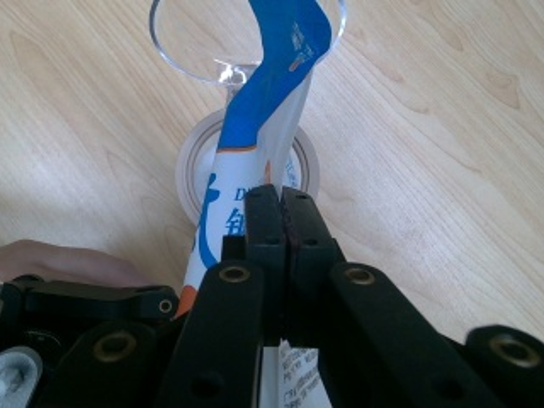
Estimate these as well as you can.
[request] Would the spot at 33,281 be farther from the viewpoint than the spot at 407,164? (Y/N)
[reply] N.
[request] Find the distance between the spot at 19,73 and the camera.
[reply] Approximately 28.1 cm.
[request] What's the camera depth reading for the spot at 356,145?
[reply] Approximately 30.4 cm.
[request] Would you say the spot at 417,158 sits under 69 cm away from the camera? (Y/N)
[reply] Y.
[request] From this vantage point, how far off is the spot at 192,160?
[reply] Approximately 19.9 cm.
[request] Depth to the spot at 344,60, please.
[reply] Approximately 30.7 cm.
